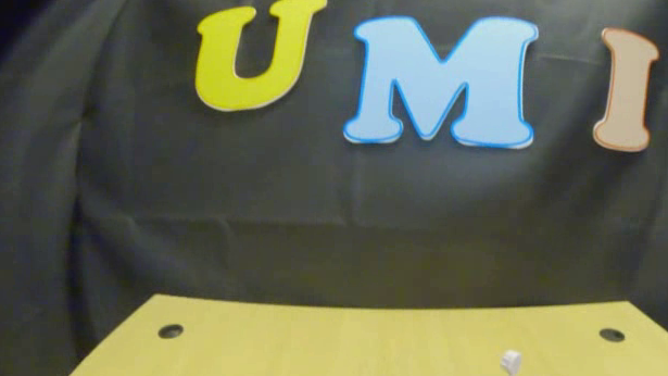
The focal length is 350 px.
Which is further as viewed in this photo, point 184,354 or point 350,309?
point 350,309

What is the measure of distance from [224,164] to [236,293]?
339mm

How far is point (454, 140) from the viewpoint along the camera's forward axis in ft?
2.130

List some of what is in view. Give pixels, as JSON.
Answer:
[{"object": "toothbrush", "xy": [512, 367]}]

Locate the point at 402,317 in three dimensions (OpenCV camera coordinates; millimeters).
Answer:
(132, 305, 668)

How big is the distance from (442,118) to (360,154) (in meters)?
0.180

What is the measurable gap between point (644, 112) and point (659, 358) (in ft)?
1.993

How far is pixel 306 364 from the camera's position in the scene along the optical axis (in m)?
0.523

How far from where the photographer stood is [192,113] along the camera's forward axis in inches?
30.29

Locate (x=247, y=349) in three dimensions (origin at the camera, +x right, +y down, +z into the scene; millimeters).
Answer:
(-185, 315, 573)

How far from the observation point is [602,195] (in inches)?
22.41

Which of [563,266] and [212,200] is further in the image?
[212,200]

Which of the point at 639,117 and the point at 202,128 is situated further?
the point at 202,128

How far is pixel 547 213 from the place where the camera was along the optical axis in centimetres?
61.0

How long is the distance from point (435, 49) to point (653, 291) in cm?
83.0

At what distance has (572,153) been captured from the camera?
589 millimetres

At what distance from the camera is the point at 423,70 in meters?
0.648

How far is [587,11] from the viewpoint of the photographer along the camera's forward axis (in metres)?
0.547
